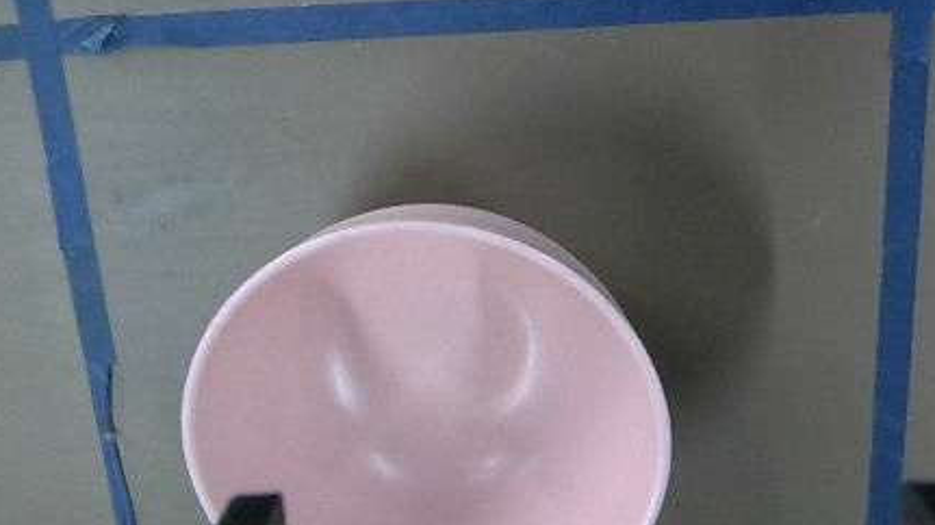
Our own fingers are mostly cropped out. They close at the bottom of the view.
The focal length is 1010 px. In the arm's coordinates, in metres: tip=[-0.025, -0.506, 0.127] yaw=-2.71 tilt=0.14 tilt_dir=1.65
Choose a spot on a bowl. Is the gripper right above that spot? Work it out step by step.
Bowl: pixel (443, 393)
Going straight down, the gripper lands at: (579, 245)
Offset right in the image ≈ -0.041 m
Offset up in the image ≈ -0.045 m
Image right, in the arm's axes = (cos(yaw), sin(yaw)) = (cos(-2.71), sin(-2.71)) = (-0.908, -0.418)
Image up, in the arm's axes = (-sin(yaw), cos(yaw)) = (0.418, -0.908)
Move = offset right × image right + offset up × image up = -0.041 × (-0.908, -0.418) + (-0.045) × (0.418, -0.908) = (0.018, 0.058) m
New position = tip + move = (-0.025, -0.506) + (0.018, 0.058) = (-0.007, -0.448) m
Length of the move = √(0.018² + 0.058²) = 0.061 m
Lined up (within 0.02 m)? 0.061 ≥ 0.02, so no
